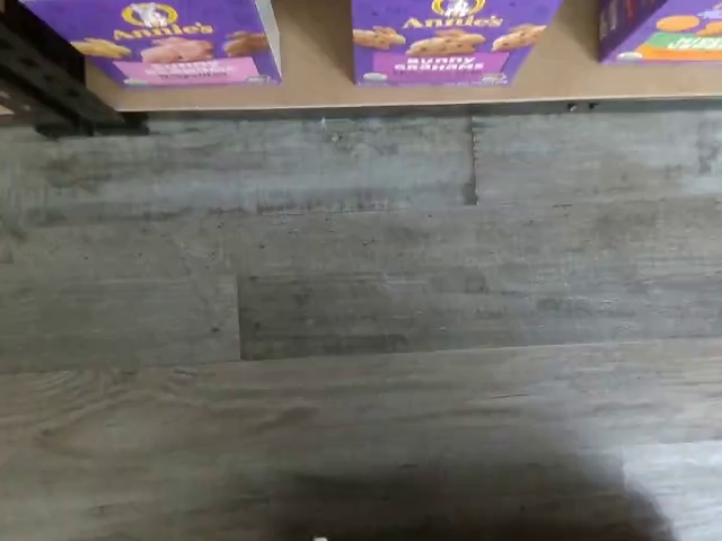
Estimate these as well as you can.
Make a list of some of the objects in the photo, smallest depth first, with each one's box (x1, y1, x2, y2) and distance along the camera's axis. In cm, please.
purple snack box: [21, 0, 281, 87]; 48.1 cm
purple snack box: [352, 0, 563, 86]; 50.1 cm
purple snack box: [599, 0, 722, 63]; 53.8 cm
wooden shelf: [89, 0, 722, 112]; 60.9 cm

